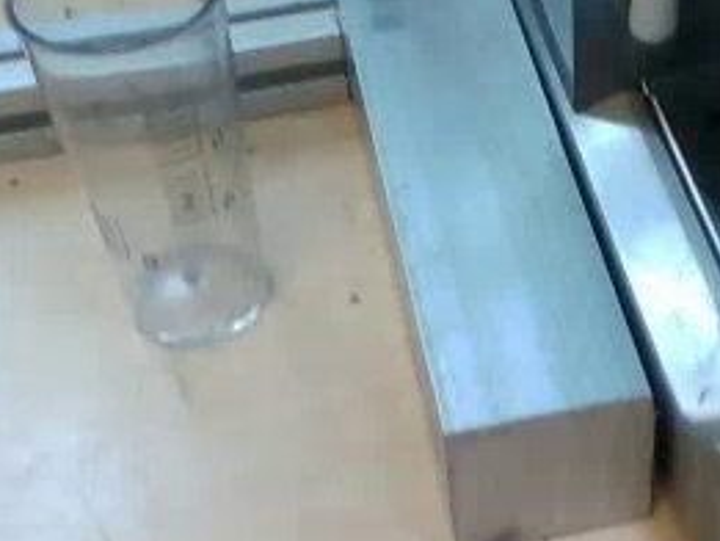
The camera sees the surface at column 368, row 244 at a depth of 50.9 centimeters.
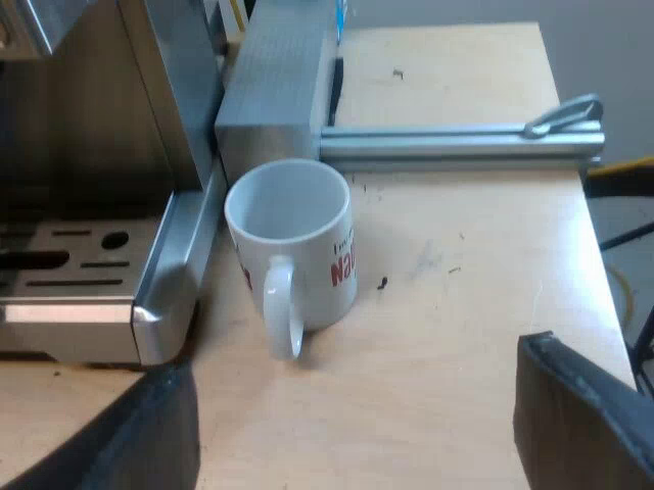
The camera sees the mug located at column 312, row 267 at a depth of 39.4 centimeters.
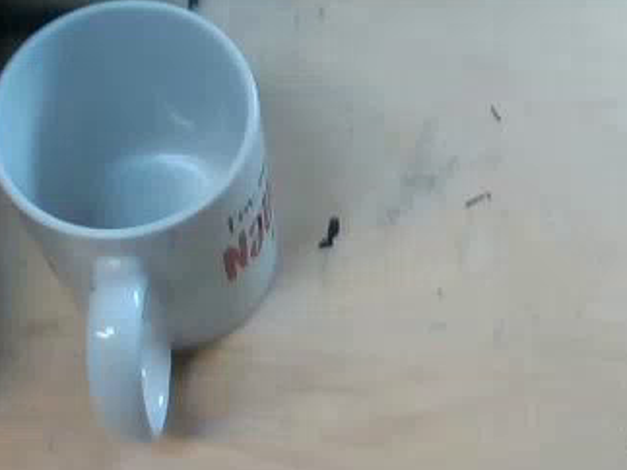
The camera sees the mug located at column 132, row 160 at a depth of 42.8 centimeters.
